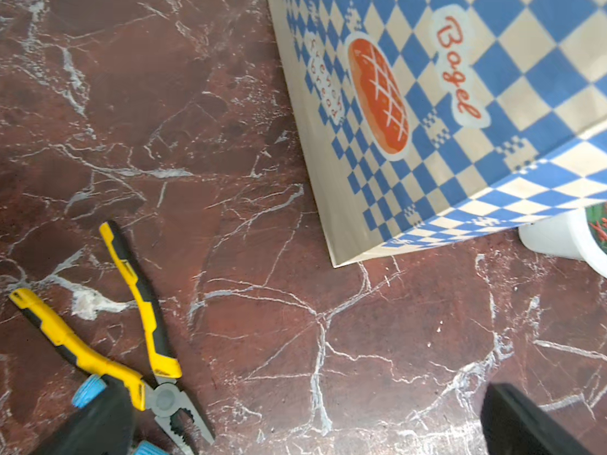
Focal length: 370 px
For the TCP to aim directly at the bag located at x=522, y=33, the required in-plane correction is 5.6 cm right and 7.9 cm up.
Relative to the camera, the bag located at x=522, y=33 sits at a depth of 9.6 cm.
